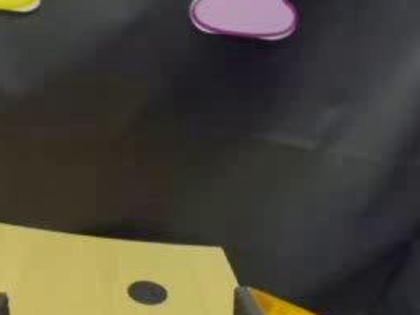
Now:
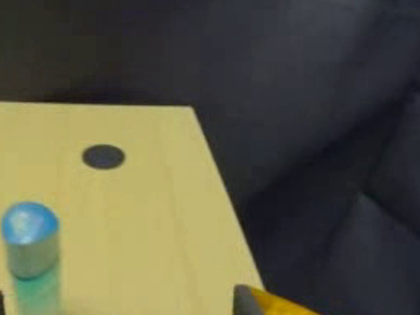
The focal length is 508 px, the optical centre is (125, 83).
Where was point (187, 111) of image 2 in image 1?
[218, 251]
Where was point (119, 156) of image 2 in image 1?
[161, 293]
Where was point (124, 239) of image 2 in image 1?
out of view
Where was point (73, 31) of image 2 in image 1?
[124, 173]
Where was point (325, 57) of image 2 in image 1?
[345, 205]
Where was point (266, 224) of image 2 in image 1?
out of view
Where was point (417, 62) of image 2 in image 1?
out of view
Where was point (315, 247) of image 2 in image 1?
out of view
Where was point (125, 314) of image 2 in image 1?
out of view
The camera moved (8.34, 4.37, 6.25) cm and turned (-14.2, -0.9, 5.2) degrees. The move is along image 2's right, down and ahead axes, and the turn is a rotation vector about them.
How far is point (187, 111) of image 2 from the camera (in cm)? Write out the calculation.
Same point in image 1: (218, 251)
Lens distortion: too large to triangulate
Depth ≈ 71.0 cm
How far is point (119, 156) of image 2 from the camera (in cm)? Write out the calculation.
Same point in image 1: (161, 293)
Lens distortion: too large to triangulate
Depth ≈ 59.7 cm
